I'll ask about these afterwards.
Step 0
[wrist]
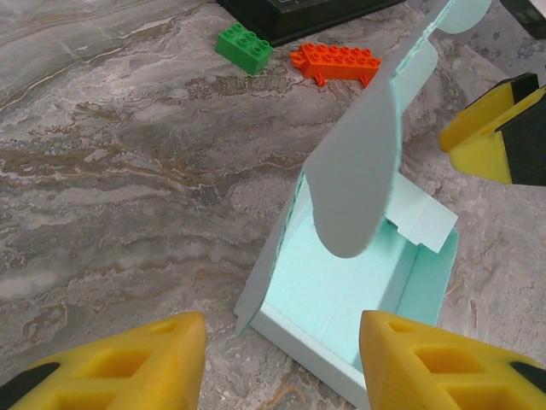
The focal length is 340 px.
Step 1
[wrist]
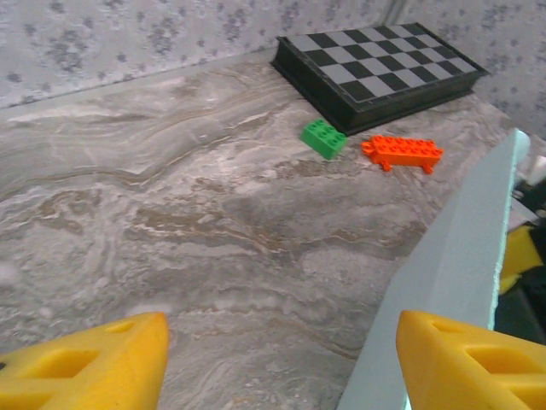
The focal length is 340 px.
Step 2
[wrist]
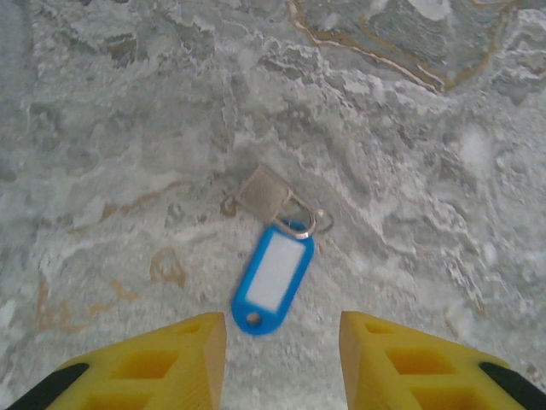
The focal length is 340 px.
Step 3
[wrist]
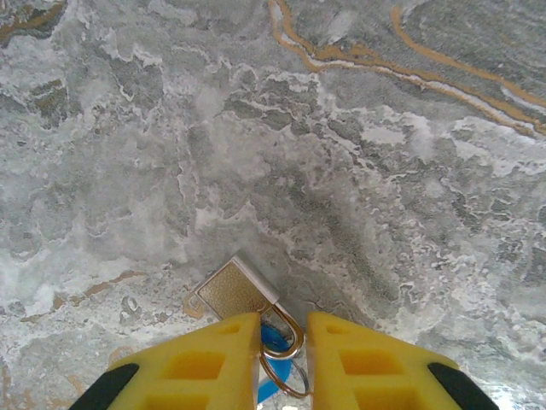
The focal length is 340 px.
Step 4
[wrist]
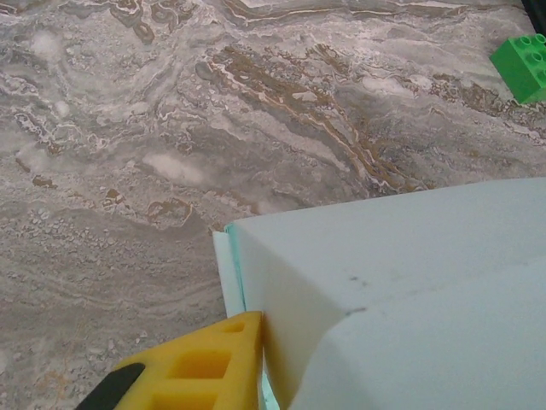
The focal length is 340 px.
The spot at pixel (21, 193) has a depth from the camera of 16 cm.
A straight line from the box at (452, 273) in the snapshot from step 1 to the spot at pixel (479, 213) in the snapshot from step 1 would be 4 cm long.
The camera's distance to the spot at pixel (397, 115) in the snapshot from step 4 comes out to 23 cm.
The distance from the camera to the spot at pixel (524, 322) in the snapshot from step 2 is 15 cm.
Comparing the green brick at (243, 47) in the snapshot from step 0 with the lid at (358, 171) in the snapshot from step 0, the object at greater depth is the green brick.
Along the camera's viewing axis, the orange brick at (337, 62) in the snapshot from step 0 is 37 cm out.
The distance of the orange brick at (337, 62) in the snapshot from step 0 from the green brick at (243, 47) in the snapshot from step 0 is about 11 cm.
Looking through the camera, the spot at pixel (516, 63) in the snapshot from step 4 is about 25 cm away.
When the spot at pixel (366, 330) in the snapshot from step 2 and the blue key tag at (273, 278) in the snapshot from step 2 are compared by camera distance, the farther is the blue key tag at (273, 278) in the snapshot from step 2.
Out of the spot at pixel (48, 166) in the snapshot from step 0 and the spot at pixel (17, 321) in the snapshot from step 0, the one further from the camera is the spot at pixel (48, 166) in the snapshot from step 0.
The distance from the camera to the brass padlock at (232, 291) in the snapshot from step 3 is 10 cm.
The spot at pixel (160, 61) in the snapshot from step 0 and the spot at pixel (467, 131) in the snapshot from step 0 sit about 27 cm from each other.
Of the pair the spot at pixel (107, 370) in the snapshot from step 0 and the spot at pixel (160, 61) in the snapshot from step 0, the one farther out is the spot at pixel (160, 61) in the snapshot from step 0.
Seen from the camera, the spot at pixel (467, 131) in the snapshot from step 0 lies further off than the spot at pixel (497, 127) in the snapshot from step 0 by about 6 cm.
